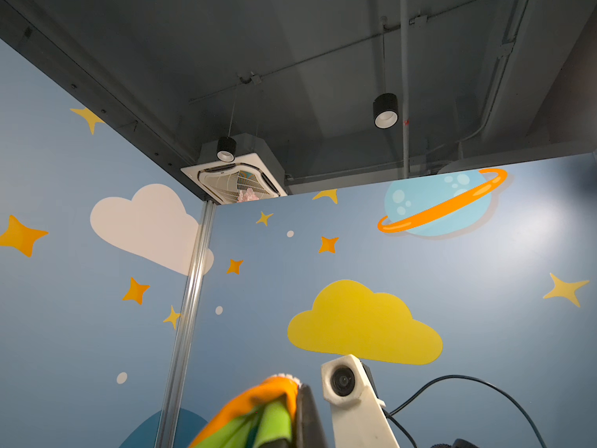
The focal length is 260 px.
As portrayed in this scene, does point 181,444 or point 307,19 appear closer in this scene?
point 181,444

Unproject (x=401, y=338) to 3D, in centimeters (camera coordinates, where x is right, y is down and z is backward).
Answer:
(22.5, 23.7, -57.2)

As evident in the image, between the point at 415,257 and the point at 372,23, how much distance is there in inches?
78.06

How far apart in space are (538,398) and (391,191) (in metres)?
0.477

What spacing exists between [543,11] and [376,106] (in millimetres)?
915

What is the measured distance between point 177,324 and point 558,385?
0.853 meters

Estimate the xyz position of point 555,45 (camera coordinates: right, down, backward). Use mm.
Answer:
(1535, -989, -1714)

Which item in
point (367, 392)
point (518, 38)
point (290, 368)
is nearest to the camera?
point (367, 392)

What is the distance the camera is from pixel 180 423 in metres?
0.656

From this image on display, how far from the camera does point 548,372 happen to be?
0.479 meters

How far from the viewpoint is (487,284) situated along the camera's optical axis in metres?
0.559

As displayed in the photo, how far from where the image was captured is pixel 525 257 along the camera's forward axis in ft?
1.829

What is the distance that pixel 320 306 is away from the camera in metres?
0.653

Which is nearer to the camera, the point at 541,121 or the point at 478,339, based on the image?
the point at 478,339

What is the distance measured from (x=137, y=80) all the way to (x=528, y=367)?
2.792 m

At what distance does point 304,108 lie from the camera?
263.0cm

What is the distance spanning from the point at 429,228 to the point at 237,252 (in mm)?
525

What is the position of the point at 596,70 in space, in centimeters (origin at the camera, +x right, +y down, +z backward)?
(187.8, -90.2, -181.3)

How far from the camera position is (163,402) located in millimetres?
660

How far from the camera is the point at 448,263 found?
0.598 meters

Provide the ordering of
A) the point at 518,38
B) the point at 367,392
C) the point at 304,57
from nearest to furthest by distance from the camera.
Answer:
the point at 367,392 → the point at 518,38 → the point at 304,57

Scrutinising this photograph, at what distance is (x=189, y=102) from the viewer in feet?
8.556

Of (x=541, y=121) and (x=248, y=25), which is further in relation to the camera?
(x=541, y=121)
